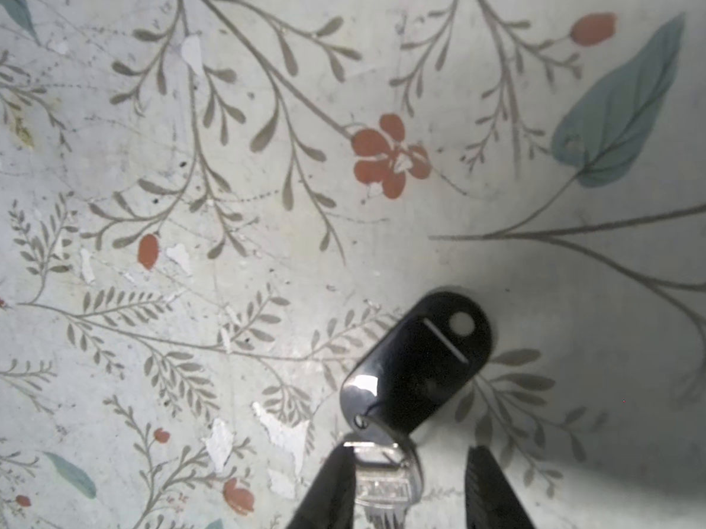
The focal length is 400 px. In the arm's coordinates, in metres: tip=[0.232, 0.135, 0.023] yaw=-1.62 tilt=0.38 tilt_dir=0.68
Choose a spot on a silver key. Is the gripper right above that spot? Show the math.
Silver key: pixel (390, 476)
Going straight down, the gripper lands at: (419, 431)
Offset right in the image: about -0.008 m
Offset up in the image: about -0.013 m
Image right, in the arm's axes = (cos(yaw), sin(yaw)) = (cos(-1.62), sin(-1.62)) = (-0.049, -0.999)
Image up, in the arm's axes = (-sin(yaw), cos(yaw)) = (0.999, -0.049)
Move = offset right * image right + offset up * image up = -0.008 * (-0.049, -0.999) + (-0.013) * (0.999, -0.049) = (-0.013, 0.009) m
Goal = tip + move = (0.232, 0.135) + (-0.013, 0.009) = (0.219, 0.144) m
Distance to move = sqrt((-0.013)^2 + 0.009^2) = 0.016 m
Lined up (within 0.02 m)? 0.016 < 0.02, so yes
